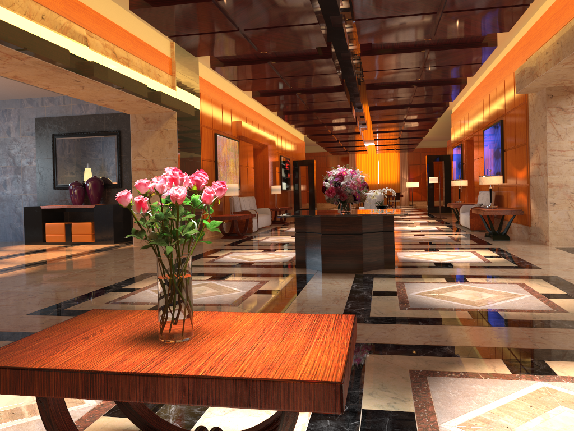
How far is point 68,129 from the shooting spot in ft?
38.7

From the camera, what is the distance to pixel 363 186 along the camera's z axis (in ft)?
22.2

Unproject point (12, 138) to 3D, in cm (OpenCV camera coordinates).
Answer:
(-669, -138, 1211)

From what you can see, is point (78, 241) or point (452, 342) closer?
point (452, 342)

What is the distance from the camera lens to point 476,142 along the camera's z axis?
14.6 metres

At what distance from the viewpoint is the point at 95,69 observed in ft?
23.9

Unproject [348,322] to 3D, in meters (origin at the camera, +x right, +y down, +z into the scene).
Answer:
(0.23, 0.48, 1.87)

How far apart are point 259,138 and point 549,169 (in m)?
9.83

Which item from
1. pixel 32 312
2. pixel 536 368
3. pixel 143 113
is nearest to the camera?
pixel 536 368

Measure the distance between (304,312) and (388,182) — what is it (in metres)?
29.6

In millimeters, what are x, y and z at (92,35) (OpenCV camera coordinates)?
(-2895, -2381, 7402)

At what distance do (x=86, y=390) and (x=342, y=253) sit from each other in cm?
496

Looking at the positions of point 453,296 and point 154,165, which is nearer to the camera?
point 453,296

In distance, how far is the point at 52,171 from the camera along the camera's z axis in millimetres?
11892

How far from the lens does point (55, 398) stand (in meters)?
1.65

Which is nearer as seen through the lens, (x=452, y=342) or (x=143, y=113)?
(x=452, y=342)

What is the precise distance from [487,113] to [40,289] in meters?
11.4

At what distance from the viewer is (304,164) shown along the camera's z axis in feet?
74.0

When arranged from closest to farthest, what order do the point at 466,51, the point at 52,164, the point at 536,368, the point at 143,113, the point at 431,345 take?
1. the point at 536,368
2. the point at 431,345
3. the point at 466,51
4. the point at 143,113
5. the point at 52,164

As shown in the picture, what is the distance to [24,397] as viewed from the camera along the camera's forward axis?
102 inches

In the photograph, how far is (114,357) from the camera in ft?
5.05

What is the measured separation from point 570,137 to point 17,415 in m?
8.92

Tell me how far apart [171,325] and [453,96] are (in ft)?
38.5
